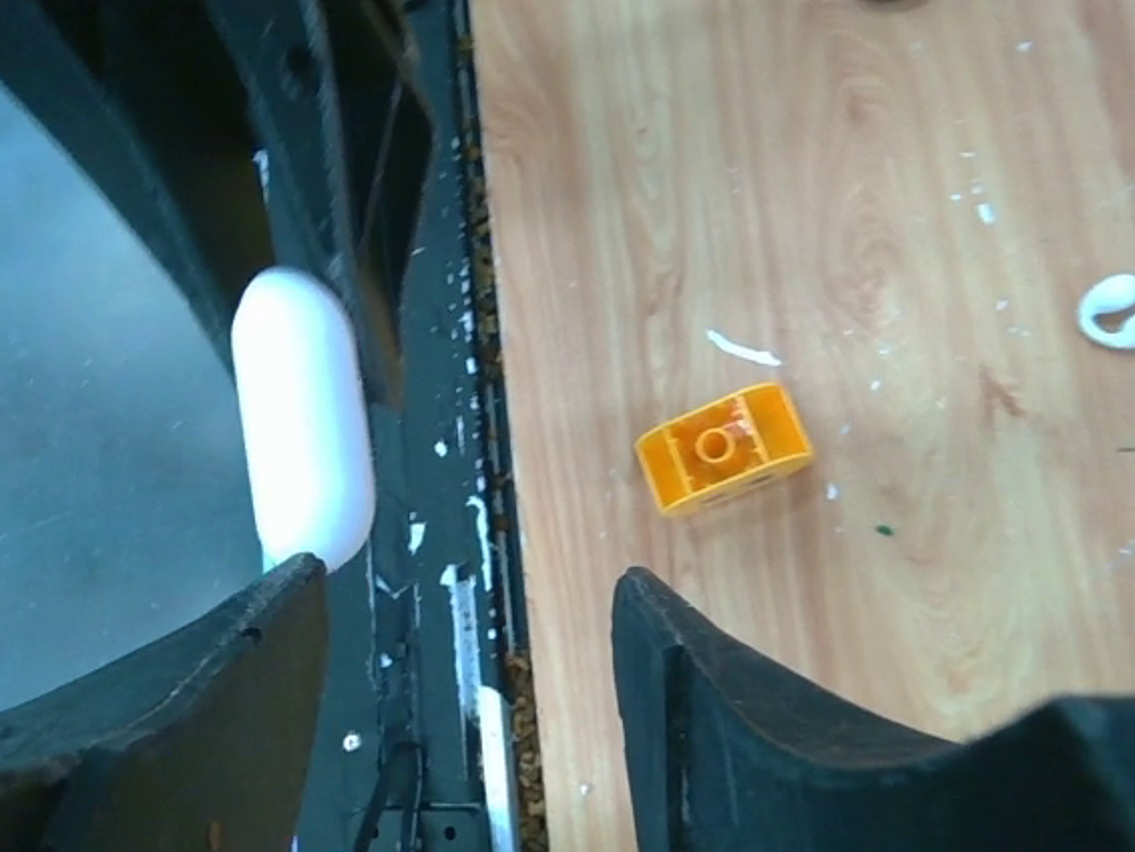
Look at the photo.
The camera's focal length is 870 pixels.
Question: Rejecting the object shown lower in the frame, which of the orange block at [720, 451] or the earbud at [1115, 292] would be chosen?
1) the earbud
2) the orange block
Answer: 1

Question: Suppose a hand passes sideways just in front of the lens, blocking the orange block at [720, 451] later than the earbud at [1115, 292]. From which side, right or left, did it enter?
1) left
2) right
Answer: 2

Question: Reading the image from its top edge downward, does the earbud at [1115, 292] come after the orange block at [720, 451]?
1) yes
2) no
Answer: 2

Question: If the orange block at [720, 451] is to end up where the earbud at [1115, 292] is now, must it go left or right in the camera view?
1) right
2) left
Answer: 1

